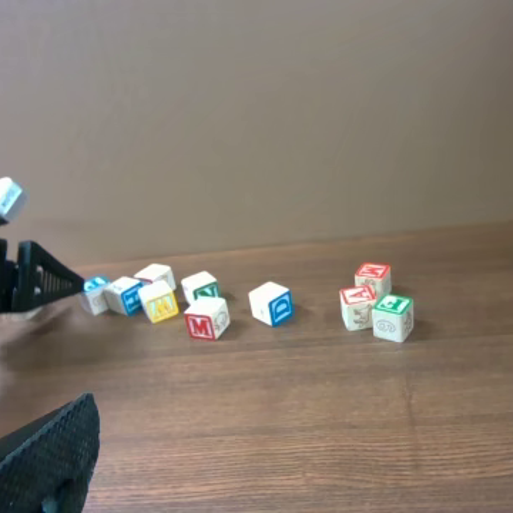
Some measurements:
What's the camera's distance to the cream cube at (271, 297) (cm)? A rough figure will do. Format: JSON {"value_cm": 46}
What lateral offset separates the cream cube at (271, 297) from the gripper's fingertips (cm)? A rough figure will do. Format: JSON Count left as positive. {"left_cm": 5}
